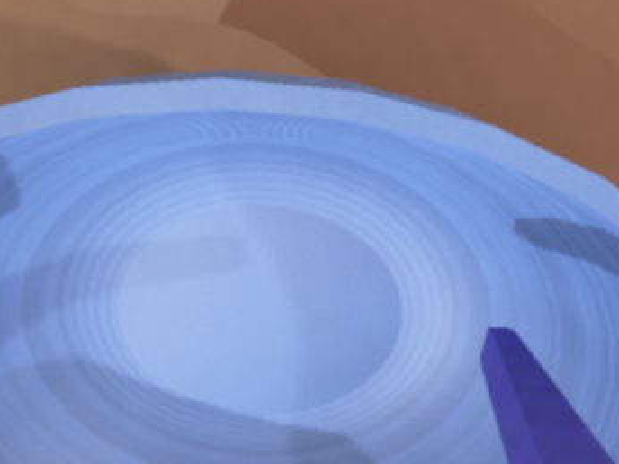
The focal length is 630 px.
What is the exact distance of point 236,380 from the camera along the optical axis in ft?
0.487

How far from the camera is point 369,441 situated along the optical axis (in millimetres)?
156

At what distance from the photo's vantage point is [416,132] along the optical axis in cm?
6.0

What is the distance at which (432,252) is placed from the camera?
0.125 metres

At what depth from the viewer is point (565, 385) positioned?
0.122 m

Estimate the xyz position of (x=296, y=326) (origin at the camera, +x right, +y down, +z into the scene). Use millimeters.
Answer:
(-3, 20, 139)

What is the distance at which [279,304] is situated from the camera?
0.443 feet

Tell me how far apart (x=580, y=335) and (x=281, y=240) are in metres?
0.057

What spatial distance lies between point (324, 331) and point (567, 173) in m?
0.085

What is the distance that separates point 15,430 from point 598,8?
139 mm

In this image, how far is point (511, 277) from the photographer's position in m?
0.117

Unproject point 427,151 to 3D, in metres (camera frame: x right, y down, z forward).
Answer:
(0.017, -0.012, 0.091)

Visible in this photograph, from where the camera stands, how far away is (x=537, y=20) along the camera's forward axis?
10.4 cm
